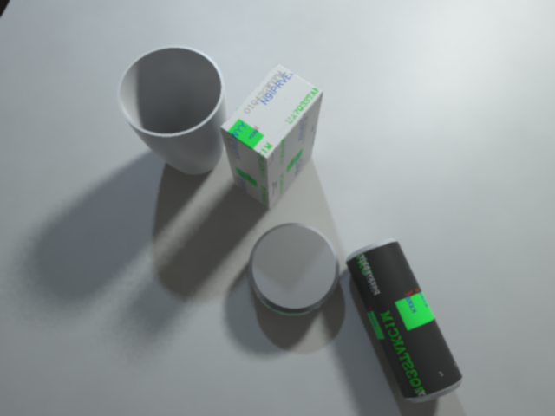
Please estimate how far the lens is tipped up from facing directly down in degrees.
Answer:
19 degrees.
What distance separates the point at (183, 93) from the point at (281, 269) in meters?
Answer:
0.204 m.
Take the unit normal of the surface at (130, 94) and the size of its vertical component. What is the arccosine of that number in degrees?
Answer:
88 degrees.
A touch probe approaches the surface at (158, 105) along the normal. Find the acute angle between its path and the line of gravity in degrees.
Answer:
82 degrees.
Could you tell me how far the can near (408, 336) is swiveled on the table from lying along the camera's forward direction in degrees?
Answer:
20 degrees.
